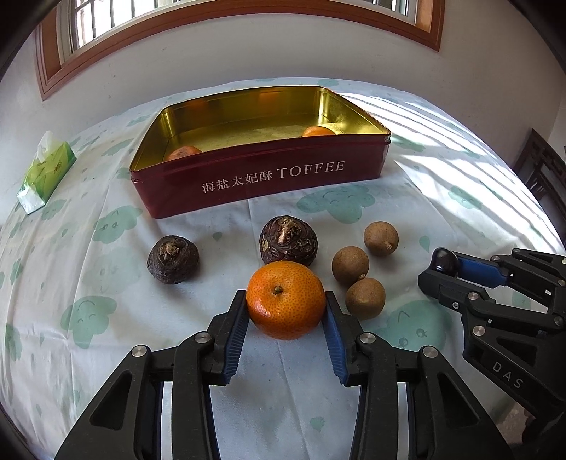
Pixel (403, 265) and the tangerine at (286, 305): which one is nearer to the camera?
tangerine at (286, 305)
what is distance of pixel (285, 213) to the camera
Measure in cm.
16.9
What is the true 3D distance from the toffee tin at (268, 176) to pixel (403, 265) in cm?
12.5
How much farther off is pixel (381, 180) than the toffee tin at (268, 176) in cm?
3.1
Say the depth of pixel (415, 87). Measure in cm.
59.9
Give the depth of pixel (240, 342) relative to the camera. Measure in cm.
8.8
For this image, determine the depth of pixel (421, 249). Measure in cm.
15.1
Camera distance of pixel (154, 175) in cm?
13.6
